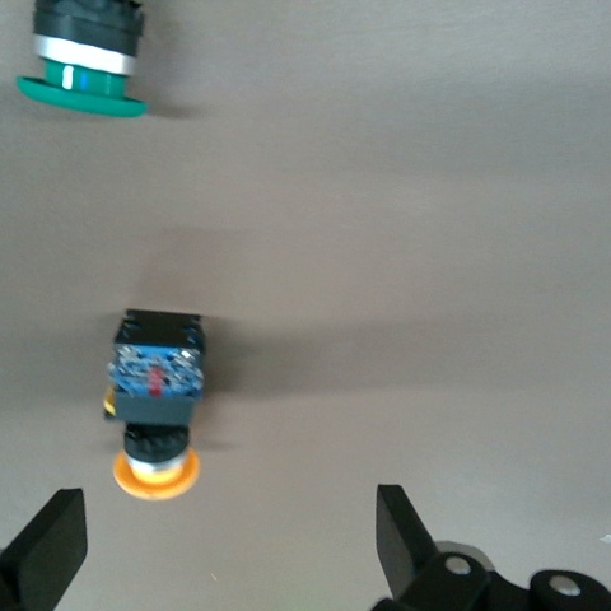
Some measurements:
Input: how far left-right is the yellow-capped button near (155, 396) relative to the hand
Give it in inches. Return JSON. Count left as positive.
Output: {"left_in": 1.3}
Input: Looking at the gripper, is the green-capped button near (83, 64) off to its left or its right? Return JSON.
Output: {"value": "left"}
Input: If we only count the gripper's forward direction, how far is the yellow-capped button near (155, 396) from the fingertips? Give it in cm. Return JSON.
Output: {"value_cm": 3.3}
